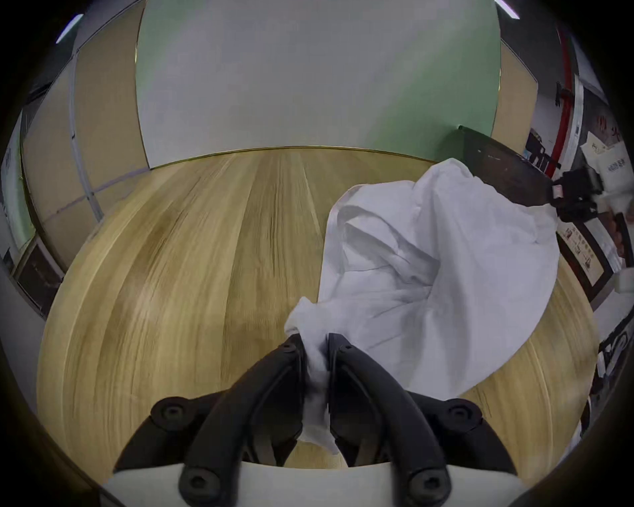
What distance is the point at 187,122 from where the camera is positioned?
0.332m

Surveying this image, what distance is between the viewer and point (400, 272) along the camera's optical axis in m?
0.154

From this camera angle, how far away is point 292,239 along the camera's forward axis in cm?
19.7

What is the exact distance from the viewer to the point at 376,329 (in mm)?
132

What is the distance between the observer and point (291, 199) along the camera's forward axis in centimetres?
25.3

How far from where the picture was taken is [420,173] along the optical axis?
0.389 metres

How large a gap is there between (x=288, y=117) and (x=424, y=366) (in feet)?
1.701

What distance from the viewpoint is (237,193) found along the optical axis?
0.860ft

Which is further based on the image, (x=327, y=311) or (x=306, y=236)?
(x=306, y=236)

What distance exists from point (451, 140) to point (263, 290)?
2.240ft

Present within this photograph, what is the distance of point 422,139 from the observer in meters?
0.442

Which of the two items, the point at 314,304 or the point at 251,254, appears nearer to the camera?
the point at 314,304

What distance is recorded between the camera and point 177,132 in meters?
0.343

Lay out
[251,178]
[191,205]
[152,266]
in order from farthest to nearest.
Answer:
[251,178], [191,205], [152,266]

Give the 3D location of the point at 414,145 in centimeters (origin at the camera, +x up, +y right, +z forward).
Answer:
(32.0, 28.8, 45.7)

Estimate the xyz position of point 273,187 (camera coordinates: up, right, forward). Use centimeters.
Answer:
(10.3, -6.8, 27.9)

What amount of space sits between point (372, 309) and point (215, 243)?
0.169m

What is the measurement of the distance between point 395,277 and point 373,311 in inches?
1.53

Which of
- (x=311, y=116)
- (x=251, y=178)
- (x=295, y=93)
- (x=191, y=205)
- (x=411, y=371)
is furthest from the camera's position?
(x=311, y=116)

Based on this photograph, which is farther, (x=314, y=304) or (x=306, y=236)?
(x=306, y=236)

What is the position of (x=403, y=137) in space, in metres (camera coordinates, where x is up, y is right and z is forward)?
(0.330, 0.248, 0.440)

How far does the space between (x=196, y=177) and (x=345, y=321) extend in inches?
14.97

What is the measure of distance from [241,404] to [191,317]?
11.1cm
